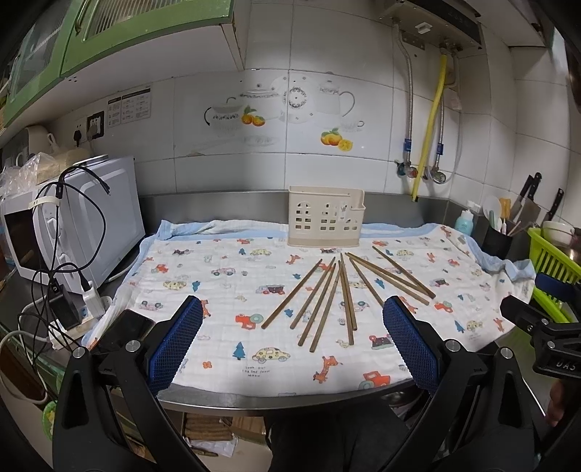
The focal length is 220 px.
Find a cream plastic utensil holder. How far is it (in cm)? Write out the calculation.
Position in the image: (325, 217)
Edge pixels: (288, 216), (362, 218)
Size in pixels = sqrt((362 - 288)**2 + (218 - 216)**2) = 74 px
True size ~ 18.9 cm
Depth = focal length * true size / size in pixels = 220 * 18.9 / 74 = 56.2 cm
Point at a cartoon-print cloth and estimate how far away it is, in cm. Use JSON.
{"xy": [240, 279], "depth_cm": 43.7}
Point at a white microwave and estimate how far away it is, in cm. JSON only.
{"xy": [126, 231], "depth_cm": 46.1}
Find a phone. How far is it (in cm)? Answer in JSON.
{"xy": [130, 326], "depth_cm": 27.4}
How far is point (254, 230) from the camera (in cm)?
62.9
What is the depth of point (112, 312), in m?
0.275
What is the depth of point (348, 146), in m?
0.619
